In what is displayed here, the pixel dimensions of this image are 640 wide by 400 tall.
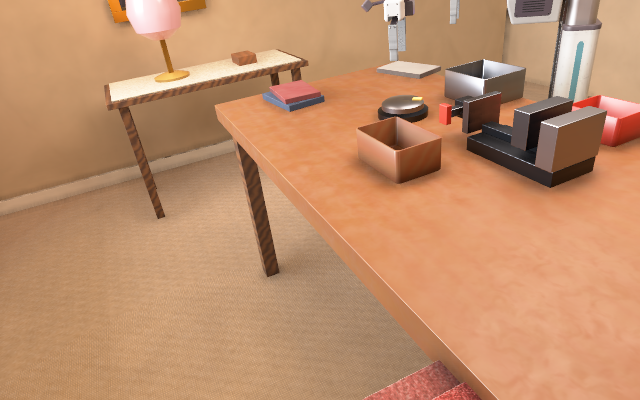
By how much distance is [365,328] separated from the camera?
1.62 metres

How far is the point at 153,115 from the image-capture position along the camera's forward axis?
2.96m

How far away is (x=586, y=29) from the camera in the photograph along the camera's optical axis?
4.747 feet

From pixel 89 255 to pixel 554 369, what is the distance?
2.30 m

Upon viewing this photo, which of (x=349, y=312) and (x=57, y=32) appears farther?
(x=57, y=32)

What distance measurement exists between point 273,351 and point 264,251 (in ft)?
1.48

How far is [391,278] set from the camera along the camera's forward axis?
0.68 metres

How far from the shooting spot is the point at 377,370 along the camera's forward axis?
1458mm

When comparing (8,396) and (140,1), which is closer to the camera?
(8,396)

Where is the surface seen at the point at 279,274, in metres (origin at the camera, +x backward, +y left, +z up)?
(-1.956, 0.183, -0.336)

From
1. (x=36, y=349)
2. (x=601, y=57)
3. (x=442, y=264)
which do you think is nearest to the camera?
(x=442, y=264)

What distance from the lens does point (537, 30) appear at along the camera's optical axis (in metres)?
3.66

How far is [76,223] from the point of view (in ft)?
8.50

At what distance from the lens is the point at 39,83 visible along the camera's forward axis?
2.61m

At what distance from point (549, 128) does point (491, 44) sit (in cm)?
356.6

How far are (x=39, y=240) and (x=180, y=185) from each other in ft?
2.79

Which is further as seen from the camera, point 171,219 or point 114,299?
point 171,219

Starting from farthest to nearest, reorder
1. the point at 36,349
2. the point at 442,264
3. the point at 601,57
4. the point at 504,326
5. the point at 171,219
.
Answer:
the point at 601,57 → the point at 171,219 → the point at 36,349 → the point at 442,264 → the point at 504,326

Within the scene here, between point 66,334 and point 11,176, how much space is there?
150.7 centimetres

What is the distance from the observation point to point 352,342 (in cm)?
157.3

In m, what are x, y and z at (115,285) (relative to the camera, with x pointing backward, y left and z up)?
(-2.026, 0.954, -0.399)

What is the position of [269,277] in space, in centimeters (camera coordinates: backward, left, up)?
(-194.6, 22.6, -34.7)

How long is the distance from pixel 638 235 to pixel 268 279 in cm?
147.0
